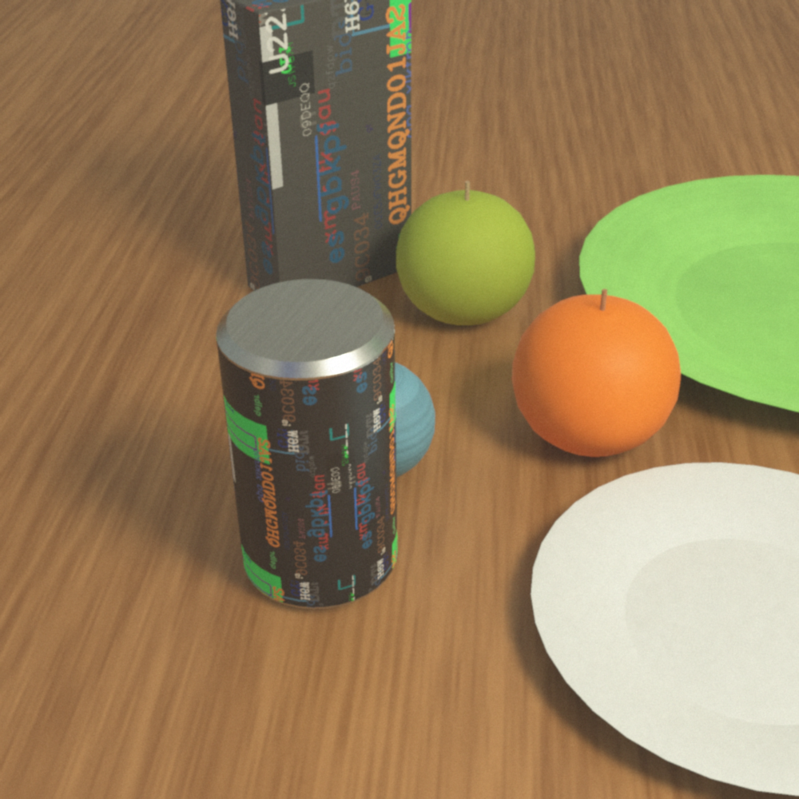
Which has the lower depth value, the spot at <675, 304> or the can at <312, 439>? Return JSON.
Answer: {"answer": "can at <312, 439>"}
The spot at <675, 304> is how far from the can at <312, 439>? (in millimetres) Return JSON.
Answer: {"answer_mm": 313}
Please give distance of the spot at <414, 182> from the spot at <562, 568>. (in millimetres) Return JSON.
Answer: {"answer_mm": 399}
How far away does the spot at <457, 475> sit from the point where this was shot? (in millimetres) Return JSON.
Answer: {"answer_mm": 545}
